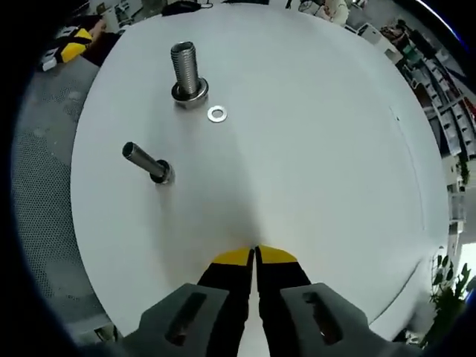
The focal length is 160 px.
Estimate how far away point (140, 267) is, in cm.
10.2
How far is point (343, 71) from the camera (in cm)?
20.3
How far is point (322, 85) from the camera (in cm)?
17.8
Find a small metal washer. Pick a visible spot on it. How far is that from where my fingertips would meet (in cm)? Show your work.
Where the fingertips would meet: at (261, 241), depth ~ 12.8 cm
Small metal washer: at (216, 108), depth ~ 14.4 cm
Forward = object depth - fingertip depth = 14.4 - 12.8 = 1.6 cm
Right of the fingertips ~ -4.3 cm
Down from the fingertips ~ -12.5 cm
Distance = sqrt(forward**2 + right**2 + down**2) = sqrt(1.6**2 + (-4.3)**2 + (-12.5)**2) = 13.3 cm
